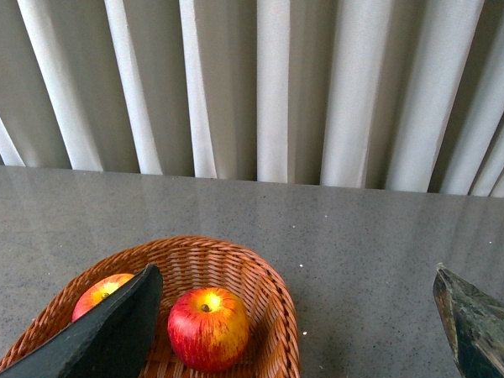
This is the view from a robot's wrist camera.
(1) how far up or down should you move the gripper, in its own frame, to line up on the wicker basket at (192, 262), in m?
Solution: The gripper should go 0.192 metres down.
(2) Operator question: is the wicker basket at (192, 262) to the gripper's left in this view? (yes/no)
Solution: Yes.
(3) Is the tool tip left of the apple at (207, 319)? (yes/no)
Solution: No.
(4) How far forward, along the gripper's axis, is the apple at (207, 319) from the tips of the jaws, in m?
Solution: 0.122 metres in the pointing direction.
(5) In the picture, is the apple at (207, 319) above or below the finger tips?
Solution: The apple at (207, 319) appears below the finger tips in the picture.
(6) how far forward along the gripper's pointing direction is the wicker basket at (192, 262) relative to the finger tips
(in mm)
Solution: Close to 240 millimetres.
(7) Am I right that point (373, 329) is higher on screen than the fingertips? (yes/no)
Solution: No.
